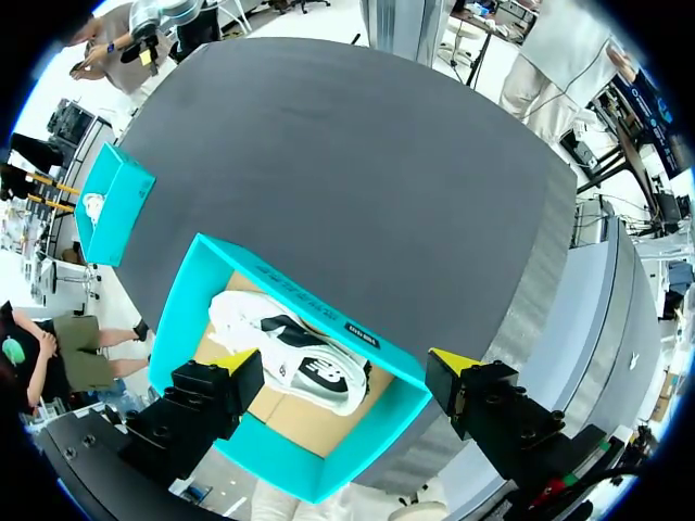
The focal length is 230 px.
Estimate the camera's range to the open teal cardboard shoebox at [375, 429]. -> About 28.3 cm
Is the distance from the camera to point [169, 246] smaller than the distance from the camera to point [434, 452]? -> No
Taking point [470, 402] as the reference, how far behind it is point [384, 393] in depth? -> About 29.1 cm
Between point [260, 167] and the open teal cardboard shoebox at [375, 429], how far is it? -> About 52.4 cm
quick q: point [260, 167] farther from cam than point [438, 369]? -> Yes
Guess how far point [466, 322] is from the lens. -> About 36.5 cm
